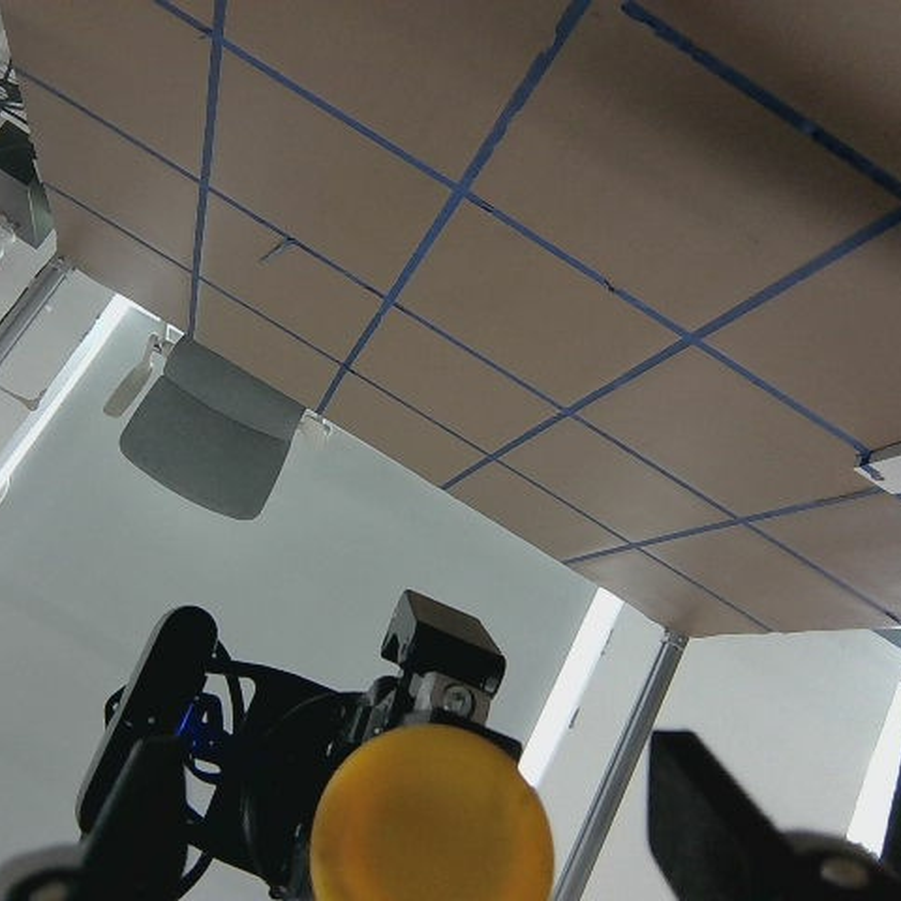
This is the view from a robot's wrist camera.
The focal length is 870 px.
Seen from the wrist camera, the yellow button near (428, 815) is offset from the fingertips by 0.003 meters to the right.
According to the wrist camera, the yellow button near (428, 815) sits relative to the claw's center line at 0.011 meters down.
